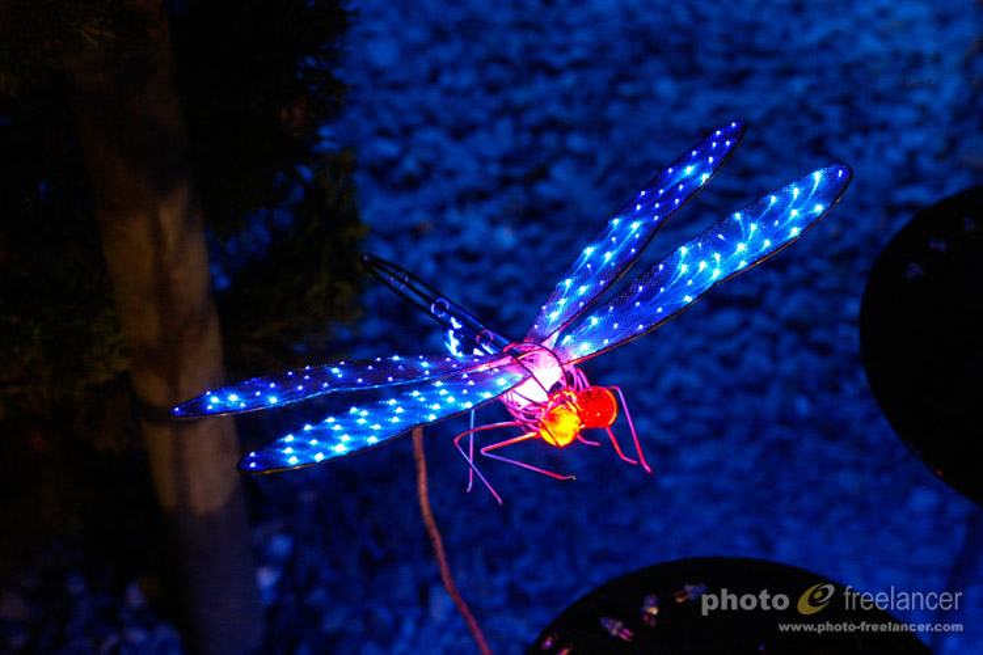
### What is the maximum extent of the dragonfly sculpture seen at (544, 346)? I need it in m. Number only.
0.550

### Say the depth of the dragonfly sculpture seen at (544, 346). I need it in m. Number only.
0.882

